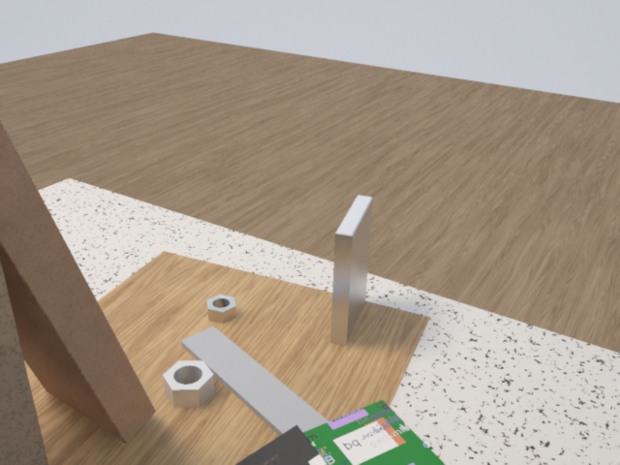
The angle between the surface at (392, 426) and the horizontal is 0°.
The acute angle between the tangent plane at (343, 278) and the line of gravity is 0°.
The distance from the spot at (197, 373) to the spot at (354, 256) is 12.0 centimeters.
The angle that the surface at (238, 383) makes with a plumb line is 90°.
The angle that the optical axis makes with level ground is 28°.
